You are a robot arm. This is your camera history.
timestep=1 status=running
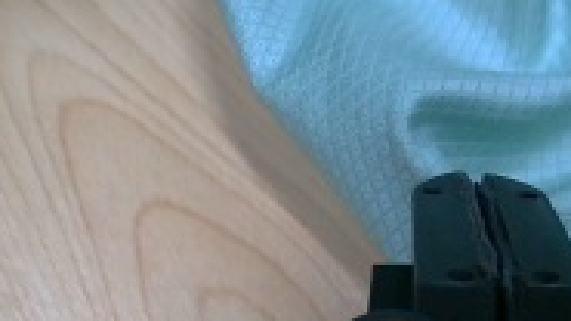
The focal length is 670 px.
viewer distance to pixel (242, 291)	4.9 inches
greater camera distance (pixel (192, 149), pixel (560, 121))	Pixel (192, 149)
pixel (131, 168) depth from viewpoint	5.5 inches
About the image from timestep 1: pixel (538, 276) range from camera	2.8 inches
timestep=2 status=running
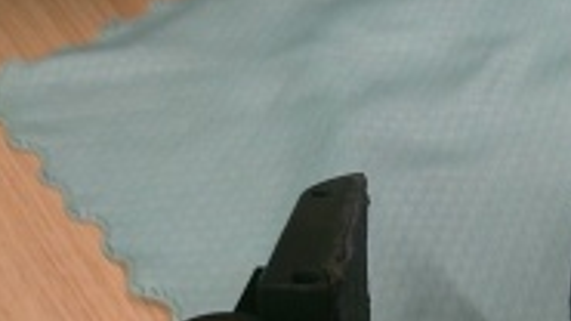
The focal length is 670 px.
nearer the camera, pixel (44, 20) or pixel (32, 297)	Pixel (32, 297)
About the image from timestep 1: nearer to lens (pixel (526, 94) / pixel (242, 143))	Pixel (526, 94)
